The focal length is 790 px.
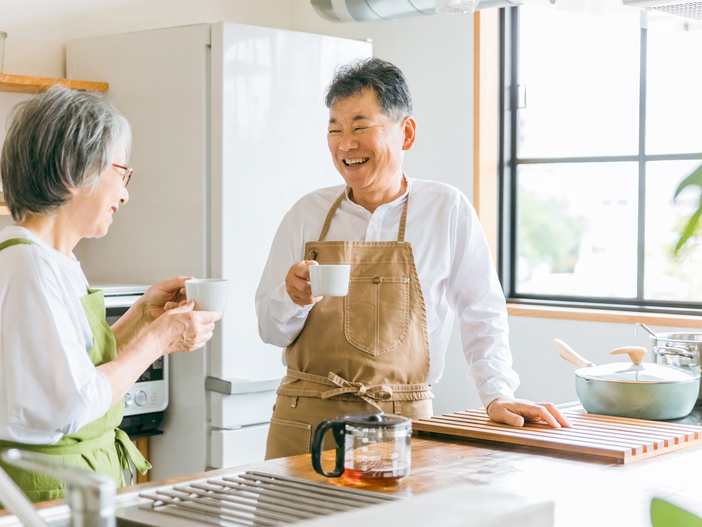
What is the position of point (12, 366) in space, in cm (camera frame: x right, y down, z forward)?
(-51, 15, 119)

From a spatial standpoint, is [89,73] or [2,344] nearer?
[2,344]

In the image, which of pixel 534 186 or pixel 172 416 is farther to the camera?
pixel 534 186

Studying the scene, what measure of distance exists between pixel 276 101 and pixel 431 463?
1897 mm

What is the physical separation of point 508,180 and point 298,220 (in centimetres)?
184

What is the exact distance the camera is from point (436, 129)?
360 centimetres

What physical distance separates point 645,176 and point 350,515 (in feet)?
9.96

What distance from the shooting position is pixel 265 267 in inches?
80.6

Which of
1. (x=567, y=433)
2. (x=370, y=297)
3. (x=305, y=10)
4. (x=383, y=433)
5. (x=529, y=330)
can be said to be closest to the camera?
(x=383, y=433)

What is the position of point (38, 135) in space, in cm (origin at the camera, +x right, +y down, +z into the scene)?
(-53, -22, 133)

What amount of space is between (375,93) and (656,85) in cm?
184

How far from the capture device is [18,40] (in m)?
3.16

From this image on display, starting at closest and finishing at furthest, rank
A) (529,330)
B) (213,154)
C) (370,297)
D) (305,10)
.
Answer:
(370,297)
(213,154)
(529,330)
(305,10)

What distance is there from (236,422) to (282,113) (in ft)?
3.80

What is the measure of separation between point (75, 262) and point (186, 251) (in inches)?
61.1

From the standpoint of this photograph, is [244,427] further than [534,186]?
No

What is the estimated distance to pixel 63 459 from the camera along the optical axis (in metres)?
1.30

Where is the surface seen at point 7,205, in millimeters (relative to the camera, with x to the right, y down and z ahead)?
(-596, -101, 1368)

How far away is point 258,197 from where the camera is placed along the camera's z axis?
293 centimetres

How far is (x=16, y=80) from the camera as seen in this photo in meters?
2.88

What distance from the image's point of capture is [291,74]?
2997 millimetres

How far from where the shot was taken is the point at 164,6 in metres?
3.56

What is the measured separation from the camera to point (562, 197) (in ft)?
11.6
